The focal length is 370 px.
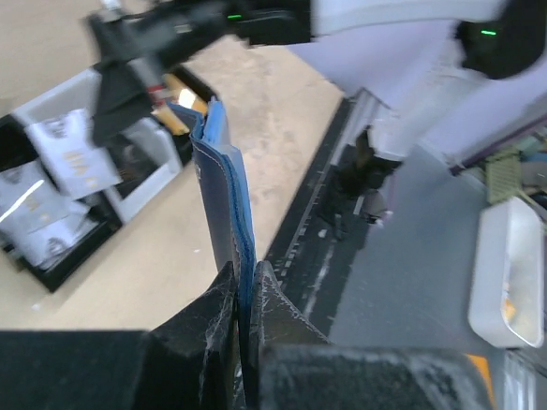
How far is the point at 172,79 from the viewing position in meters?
0.584

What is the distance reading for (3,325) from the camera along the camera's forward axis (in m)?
0.405

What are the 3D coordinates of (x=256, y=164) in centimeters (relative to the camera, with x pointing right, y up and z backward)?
(-3.1, 7.3, -65.7)

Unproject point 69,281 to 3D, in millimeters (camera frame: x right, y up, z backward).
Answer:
(-257, -96, -452)

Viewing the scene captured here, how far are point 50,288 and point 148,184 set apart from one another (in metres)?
0.177

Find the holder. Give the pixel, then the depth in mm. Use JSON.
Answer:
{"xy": [219, 197], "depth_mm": 140}

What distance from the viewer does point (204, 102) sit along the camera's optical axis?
58.9 cm

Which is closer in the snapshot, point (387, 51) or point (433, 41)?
point (433, 41)

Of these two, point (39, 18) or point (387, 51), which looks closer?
point (39, 18)

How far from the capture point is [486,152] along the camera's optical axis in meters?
0.844

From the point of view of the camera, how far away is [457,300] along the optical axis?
28.96 inches

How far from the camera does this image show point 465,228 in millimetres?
840

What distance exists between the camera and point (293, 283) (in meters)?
0.591

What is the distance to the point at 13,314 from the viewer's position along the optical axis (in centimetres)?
41.3

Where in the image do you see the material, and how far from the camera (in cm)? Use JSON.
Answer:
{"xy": [245, 276], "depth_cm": 11.9}

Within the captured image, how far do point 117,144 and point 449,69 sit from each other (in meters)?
0.455

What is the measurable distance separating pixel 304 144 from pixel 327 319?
0.340m

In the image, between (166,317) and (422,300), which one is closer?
(166,317)

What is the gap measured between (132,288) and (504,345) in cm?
69.1
